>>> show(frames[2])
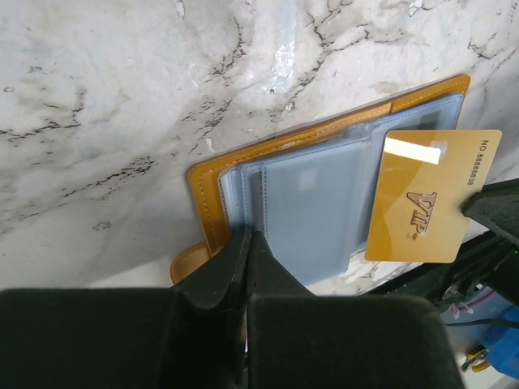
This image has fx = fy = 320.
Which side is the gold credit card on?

right

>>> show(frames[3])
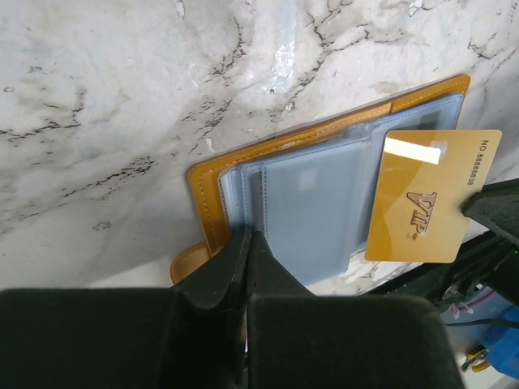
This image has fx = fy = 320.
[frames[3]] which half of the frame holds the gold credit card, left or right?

right

